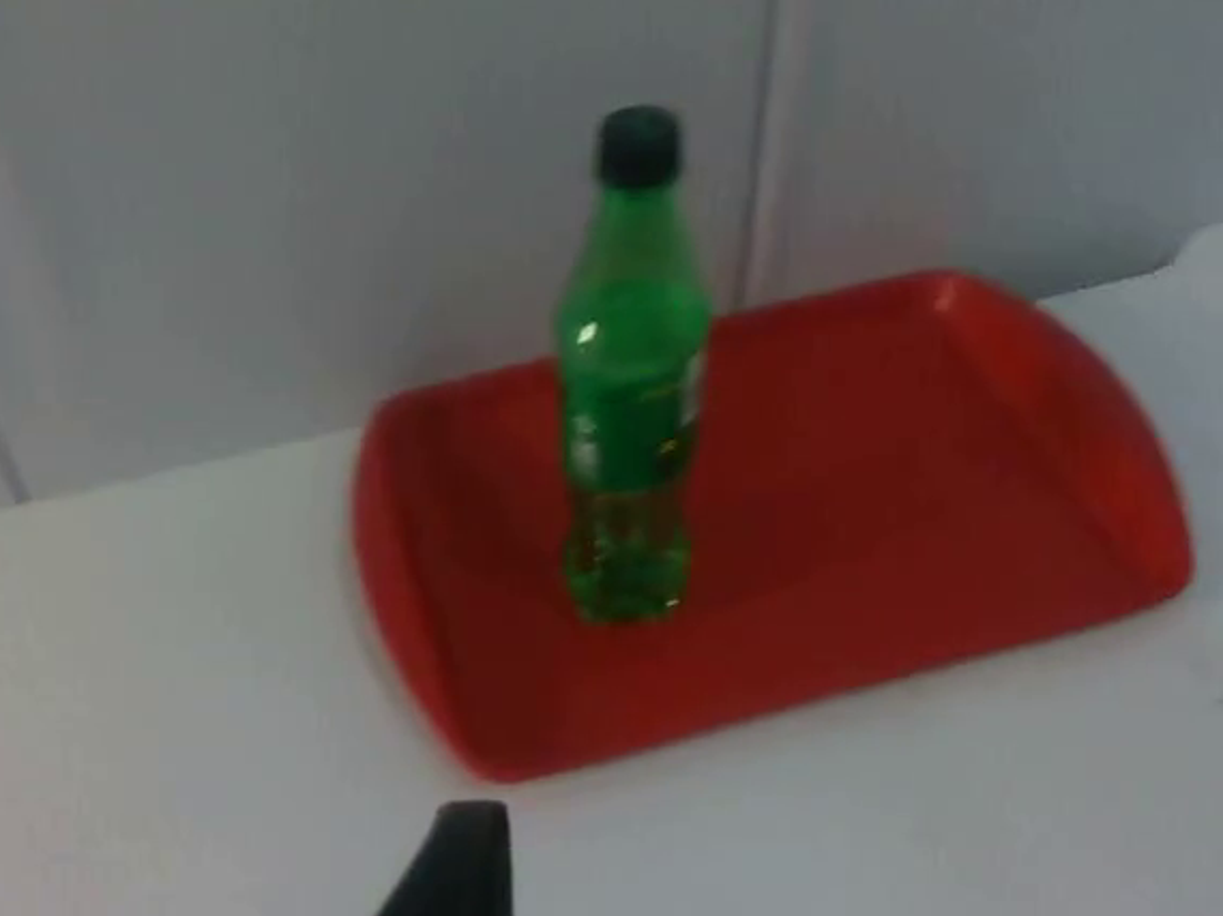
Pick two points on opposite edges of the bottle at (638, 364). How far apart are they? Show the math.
Physical span ≈ 5.5 cm
Opposite edges: (559, 358), (700, 370)
Span in the image = √((700 - 559)² + (370 - 358)²) = 142 px
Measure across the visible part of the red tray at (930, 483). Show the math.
Physical span ≈ 39.0 cm
Opposite edges: (374, 608), (1142, 416)
Span in the image = √((1142 - 374)² + (608 - 416)²) = 792 px
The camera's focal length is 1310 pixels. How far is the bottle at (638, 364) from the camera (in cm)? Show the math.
Distance from the camera = focal length × physical span / span in the image = 1310 × 5.5 / 142 = 50.7 cm
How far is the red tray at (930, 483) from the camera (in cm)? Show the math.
Distance from the camera = focal length × physical span / span in the image = 1310 × 39.0 / 792 = 64.5 cm
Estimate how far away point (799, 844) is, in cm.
53.6
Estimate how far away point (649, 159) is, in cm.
44.9
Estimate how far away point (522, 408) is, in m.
0.714
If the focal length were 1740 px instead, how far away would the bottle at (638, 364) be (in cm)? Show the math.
Distance from the camera = focal length × physical span / span in the image = 1740 × 5.5 / 142 = 67.4 cm
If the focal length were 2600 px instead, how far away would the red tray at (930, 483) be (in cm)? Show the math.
Distance from the camera = focal length × physical span / span in the image = 2600 × 39.0 / 792 = 128.0 cm
